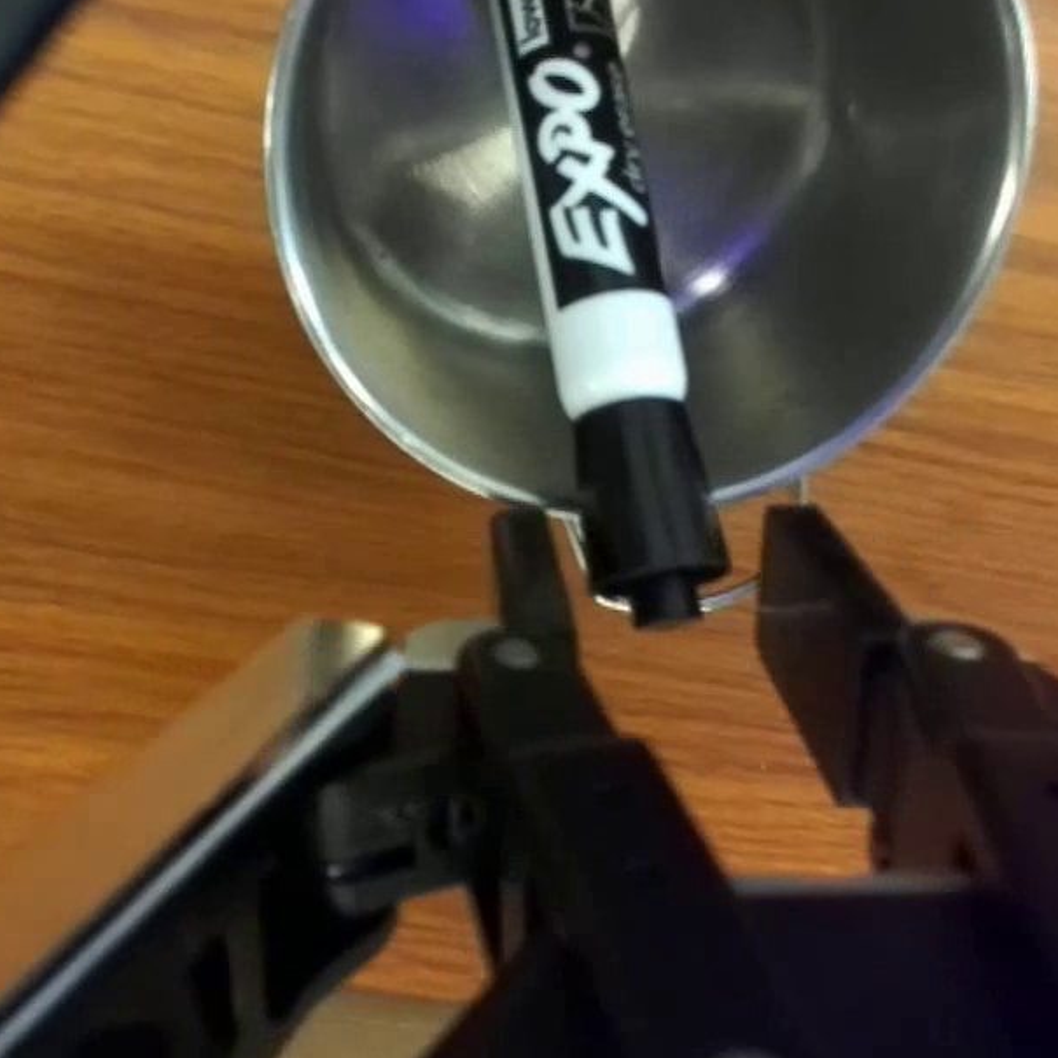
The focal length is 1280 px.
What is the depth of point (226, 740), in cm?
10.9
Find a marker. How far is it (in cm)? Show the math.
Location: (612, 319)
Endpoints: (531, 232), (651, 210)
Size in the image = sqrt((651 - 531)**2 + (232 - 210)**2) = 122 px
Real size ~ 1.6 cm
Distance = focal length * real size / size in the image = 1280 * 1.6 / 122 = 16.8 cm
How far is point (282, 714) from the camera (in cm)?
11.1
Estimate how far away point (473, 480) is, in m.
0.170
